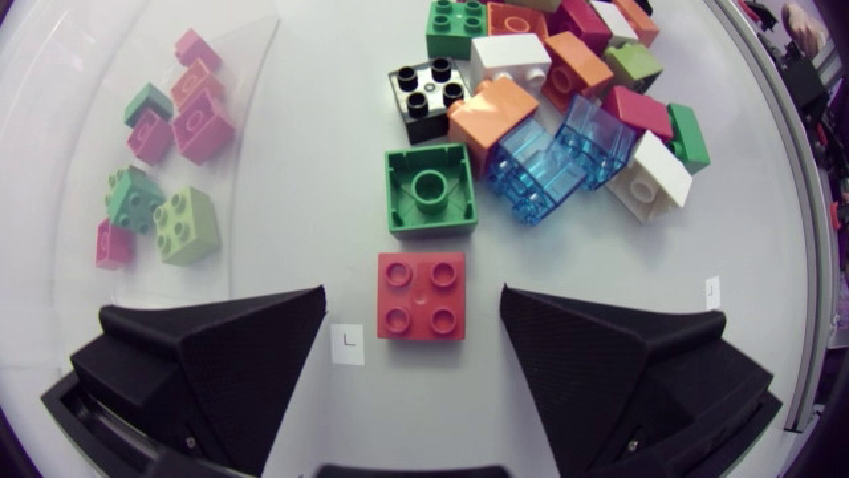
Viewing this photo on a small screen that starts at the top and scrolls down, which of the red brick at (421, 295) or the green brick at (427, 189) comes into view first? the green brick
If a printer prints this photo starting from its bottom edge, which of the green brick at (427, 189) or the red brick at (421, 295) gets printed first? the red brick
